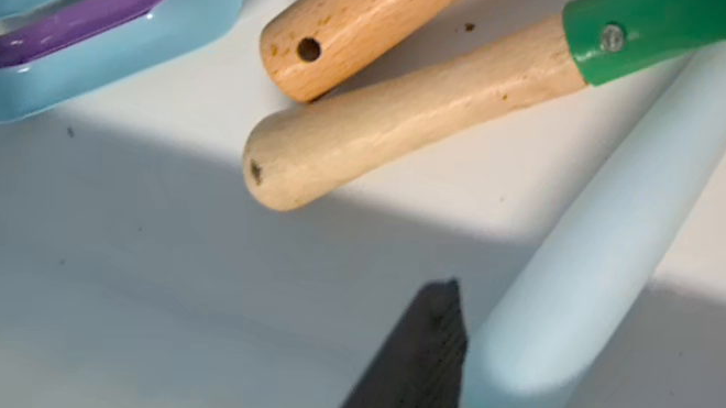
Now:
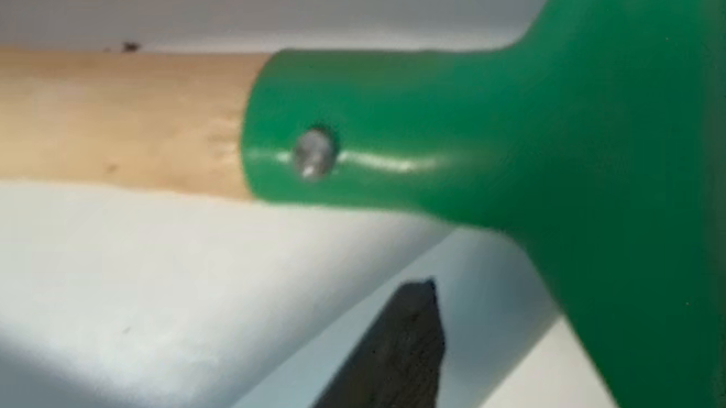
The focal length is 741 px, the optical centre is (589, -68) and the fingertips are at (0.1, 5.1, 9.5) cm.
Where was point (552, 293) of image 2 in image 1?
out of view
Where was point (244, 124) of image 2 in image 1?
[568, 41]
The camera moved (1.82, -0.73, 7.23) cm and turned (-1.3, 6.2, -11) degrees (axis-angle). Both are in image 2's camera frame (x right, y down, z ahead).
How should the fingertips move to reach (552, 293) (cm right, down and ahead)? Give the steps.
Same point in image 1: out of view, so can't triangulate
Estimated depth ≈ 8.5 cm
Right of the camera ≈ -0.4 cm
Down from the camera ≈ 3.8 cm
From the fingertips = (right, down, depth) - fingertips = (-0.4, 3.8, 8.5) - (0.1, 5.1, 9.5) = (-0.5, -1.3, -1.0) cm
Between the fingers? maybe
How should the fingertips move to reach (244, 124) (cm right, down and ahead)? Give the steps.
Same point in image 1: (568, 41)
Lens distortion: small
Corrected for the turn = (568, 41) rotated by (1.3, -6.2, 11) degrees = (469, 11)
Parallax in x = 469 - 244 = 225 px
Pixels from centre = 469 - 589 = -120 px
Depth = (focal length · move right - pixels from centre · move ahead) / parallax = (741 · 1.82 - (-120) · 7.23) / 225 = (1348.62 - (-867.6)) / 225 = 2216.22 / 225 = 9.8 cm
Right of the camera ≈ -4.6 cm
Down from the camera ≈ 2.4 cm
From the fingertips = (right, down, depth) - fingertips = (-4.6, 2.4, 9.8) - (0.1, 5.1, 9.5) = (-4.7, -2.7, 0.3) cm
Between the fingers? no
